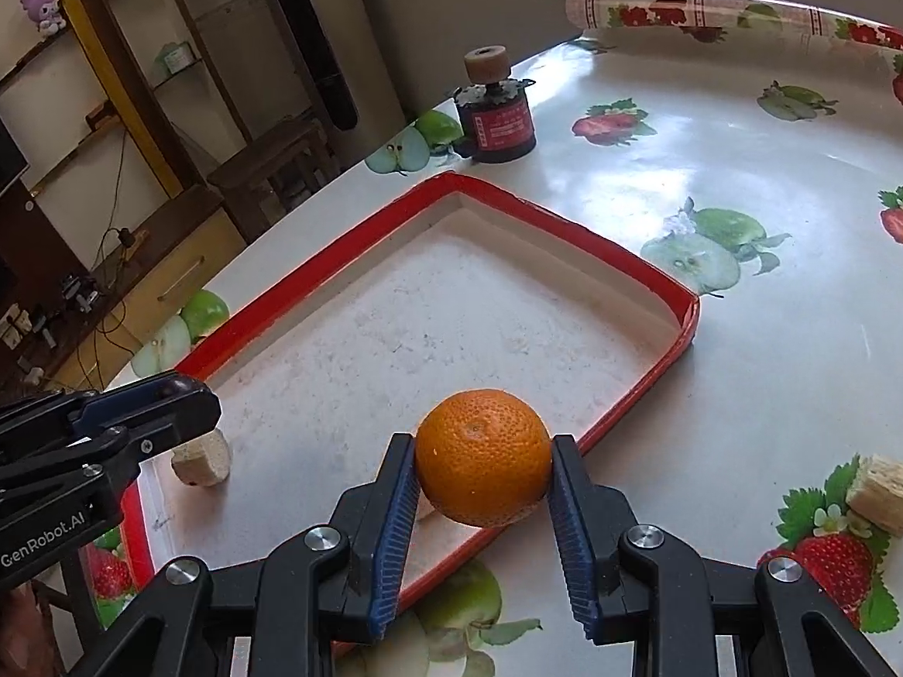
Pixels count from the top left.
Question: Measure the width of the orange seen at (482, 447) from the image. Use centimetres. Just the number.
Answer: 3.2

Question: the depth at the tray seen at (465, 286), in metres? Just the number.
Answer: 0.283

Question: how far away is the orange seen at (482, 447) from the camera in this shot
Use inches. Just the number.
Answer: 4.2

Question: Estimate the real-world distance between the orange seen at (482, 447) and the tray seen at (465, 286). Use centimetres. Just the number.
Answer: 18.4

